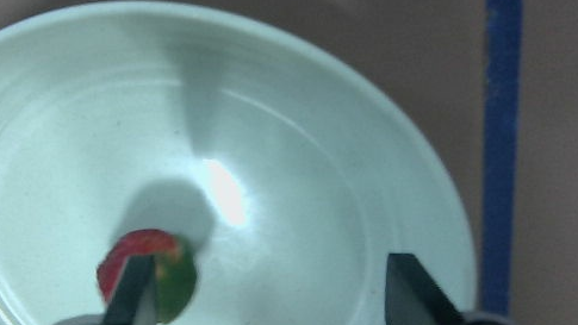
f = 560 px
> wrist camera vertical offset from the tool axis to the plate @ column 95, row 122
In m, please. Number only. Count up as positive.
+0.041
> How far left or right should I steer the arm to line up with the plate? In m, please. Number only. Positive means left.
+0.056
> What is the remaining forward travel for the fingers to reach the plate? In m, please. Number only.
0.030
